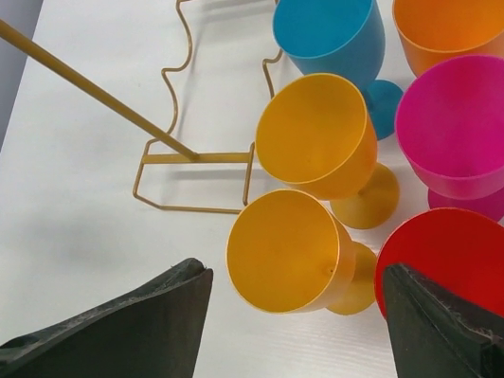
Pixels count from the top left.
Dragging the orange cup near (451, 25) to the right in the image: away from the centre or toward the centre?
=> Away from the centre
If you ran np.flipud on the photo, which side would the red bowl near (454, 245) appear on, right or left?
=> Right
Starting at the blue cup near (326, 23) and applying the offset to the pink cup near (471, 105) twice, on which side of the pink cup near (471, 105) do you land, left or right?
=> Right
Seen from the reverse side of a transparent slide of this photo, which side of the orange cup near (451, 25) is the blue cup near (326, 23) on: left or right?
=> Right
To push the red bowl near (454, 245) off the nearer of the photo's left and right edges, which side of it do I poke, left or right?
=> Left
